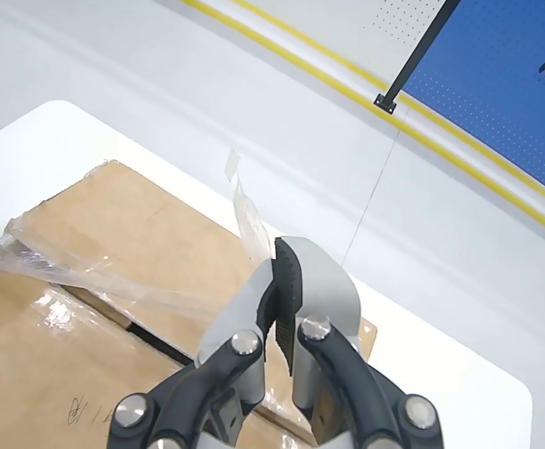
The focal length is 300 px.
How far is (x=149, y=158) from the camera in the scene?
0.524m

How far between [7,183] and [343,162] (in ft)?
4.406

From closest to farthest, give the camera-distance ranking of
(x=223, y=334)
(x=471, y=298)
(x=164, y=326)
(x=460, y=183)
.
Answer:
(x=223, y=334) < (x=164, y=326) < (x=471, y=298) < (x=460, y=183)

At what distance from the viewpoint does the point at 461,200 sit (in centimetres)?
165.2

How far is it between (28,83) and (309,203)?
4.236 ft

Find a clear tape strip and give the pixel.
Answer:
[244,206]

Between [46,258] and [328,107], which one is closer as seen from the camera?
[46,258]

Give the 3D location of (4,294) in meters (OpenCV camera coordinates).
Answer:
(-0.198, 0.053, 0.223)

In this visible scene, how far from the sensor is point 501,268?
1.471m

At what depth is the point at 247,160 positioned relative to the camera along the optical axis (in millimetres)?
1381

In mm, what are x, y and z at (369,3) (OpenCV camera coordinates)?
(521, -1186, 1640)

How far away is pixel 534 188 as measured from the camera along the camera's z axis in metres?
1.852

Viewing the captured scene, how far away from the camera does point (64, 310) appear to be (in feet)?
0.741

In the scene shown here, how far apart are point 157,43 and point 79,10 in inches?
17.83

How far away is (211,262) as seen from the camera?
0.908 feet

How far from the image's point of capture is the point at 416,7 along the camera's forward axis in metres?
1.548

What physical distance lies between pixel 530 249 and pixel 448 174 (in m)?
0.637

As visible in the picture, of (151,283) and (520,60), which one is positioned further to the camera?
(520,60)
